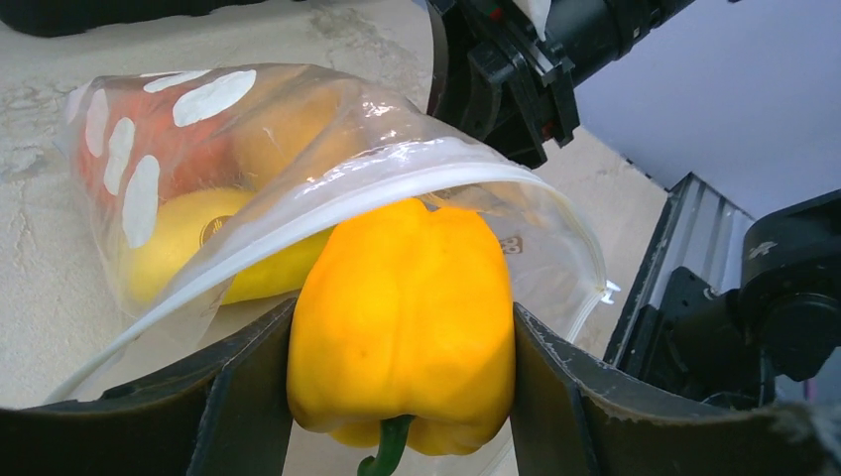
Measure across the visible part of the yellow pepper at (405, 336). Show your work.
True size ≈ 5.9 cm
Endpoints: (291, 336), (513, 336)
Size in the image = 513 - 291 = 222 px
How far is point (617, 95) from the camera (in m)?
0.546
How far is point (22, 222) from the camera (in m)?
0.230
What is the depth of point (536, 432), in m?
0.099
